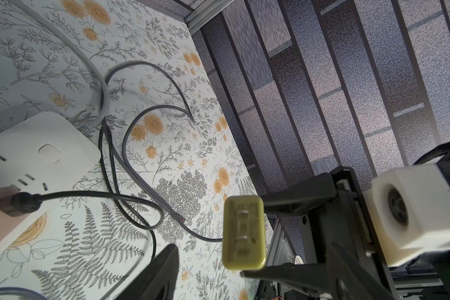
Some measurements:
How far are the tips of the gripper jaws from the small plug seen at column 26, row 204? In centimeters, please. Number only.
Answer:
15.7
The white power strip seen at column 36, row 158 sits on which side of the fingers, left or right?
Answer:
left
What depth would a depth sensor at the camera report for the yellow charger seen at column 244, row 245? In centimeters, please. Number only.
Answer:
11.6
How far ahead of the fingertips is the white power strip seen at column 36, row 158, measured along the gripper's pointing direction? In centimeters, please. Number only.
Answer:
10.1
